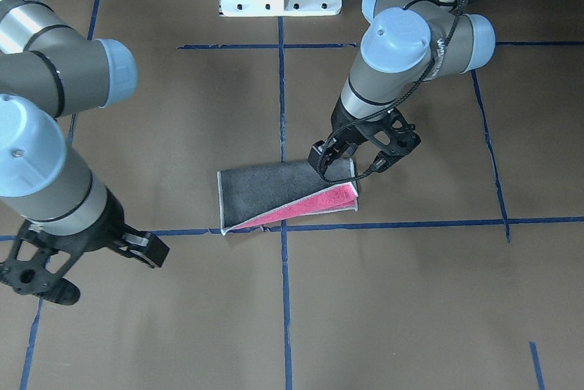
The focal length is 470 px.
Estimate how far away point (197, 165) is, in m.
0.88
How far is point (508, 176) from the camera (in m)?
0.89
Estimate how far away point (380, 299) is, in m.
0.79
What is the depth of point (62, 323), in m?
0.75
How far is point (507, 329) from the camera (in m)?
0.78
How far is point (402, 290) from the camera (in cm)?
80.0
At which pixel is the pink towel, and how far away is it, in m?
(253, 196), 0.850 m
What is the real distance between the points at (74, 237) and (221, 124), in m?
0.45
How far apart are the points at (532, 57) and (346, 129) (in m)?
0.55
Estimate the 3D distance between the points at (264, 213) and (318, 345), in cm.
23.5
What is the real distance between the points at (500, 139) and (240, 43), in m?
0.56
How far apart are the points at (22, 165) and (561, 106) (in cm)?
94.9
